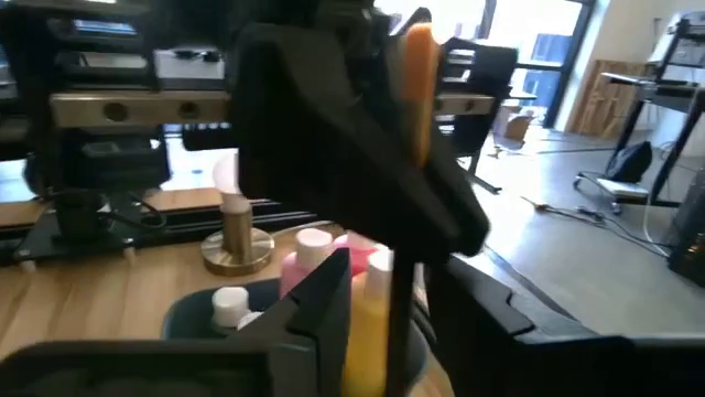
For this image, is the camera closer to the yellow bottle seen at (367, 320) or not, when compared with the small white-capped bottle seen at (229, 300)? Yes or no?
yes
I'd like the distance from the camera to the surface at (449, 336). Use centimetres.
8 centimetres
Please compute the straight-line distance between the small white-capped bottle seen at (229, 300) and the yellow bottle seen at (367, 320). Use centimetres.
12 centimetres
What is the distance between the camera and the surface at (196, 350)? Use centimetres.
3 centimetres
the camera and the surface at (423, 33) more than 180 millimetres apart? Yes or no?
no
